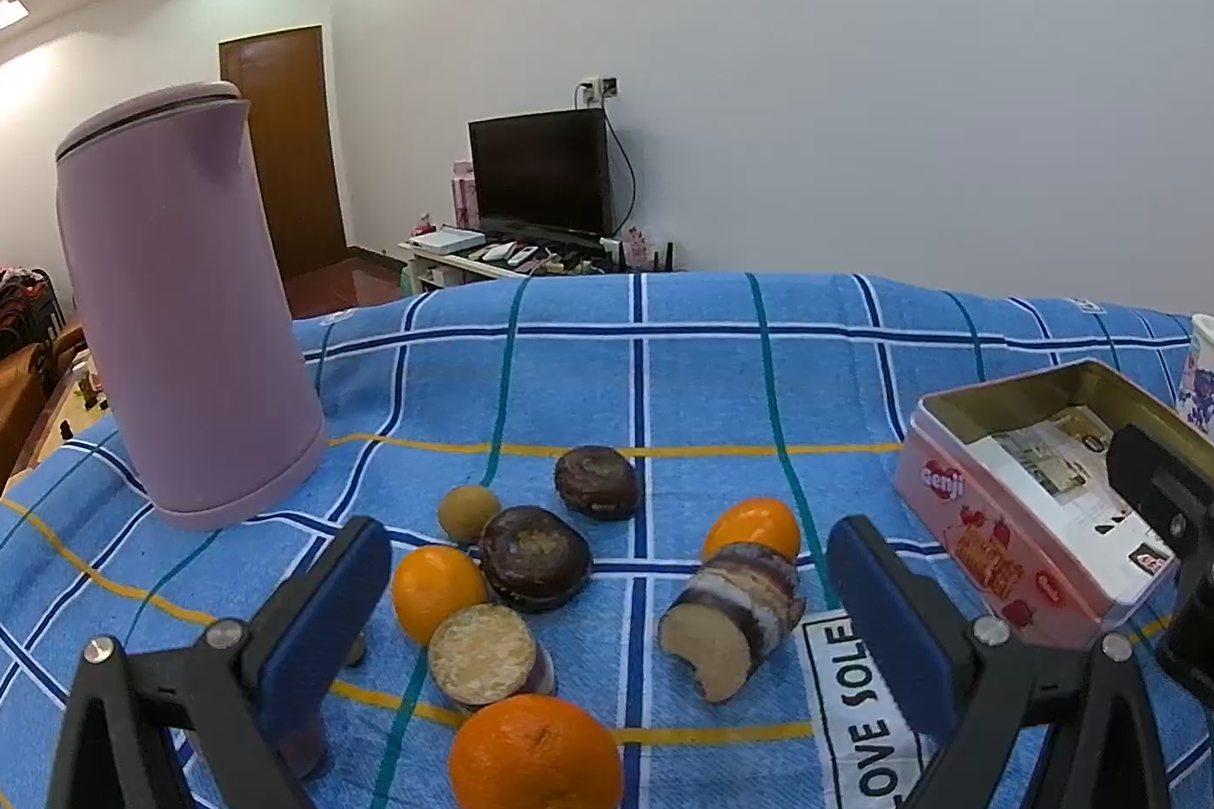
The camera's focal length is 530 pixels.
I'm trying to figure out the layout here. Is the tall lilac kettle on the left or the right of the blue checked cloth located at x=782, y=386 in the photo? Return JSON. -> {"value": "left"}
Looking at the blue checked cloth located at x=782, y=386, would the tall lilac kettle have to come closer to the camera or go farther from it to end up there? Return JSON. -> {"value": "farther"}
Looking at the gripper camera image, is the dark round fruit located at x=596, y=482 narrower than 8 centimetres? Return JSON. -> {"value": true}
